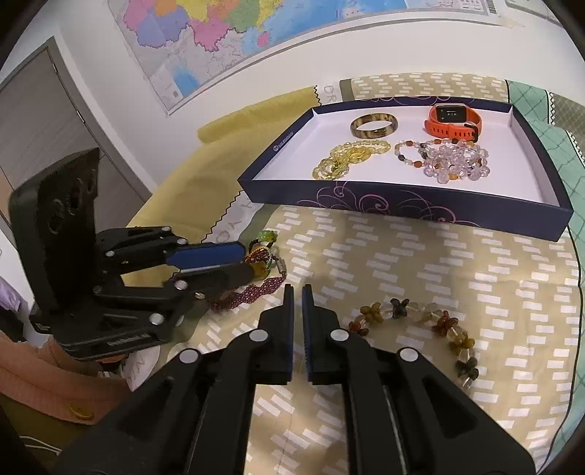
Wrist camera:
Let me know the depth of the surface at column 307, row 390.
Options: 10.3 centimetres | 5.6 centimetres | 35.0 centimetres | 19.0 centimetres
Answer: 10.3 centimetres
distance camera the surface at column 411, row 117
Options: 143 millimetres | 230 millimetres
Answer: 230 millimetres
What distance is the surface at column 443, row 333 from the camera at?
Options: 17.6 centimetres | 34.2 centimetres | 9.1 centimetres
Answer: 9.1 centimetres
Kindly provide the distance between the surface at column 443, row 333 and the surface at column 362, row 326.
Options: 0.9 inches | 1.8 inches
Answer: 1.8 inches
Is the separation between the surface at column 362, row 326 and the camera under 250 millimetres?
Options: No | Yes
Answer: Yes
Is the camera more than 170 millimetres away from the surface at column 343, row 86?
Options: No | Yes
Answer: Yes
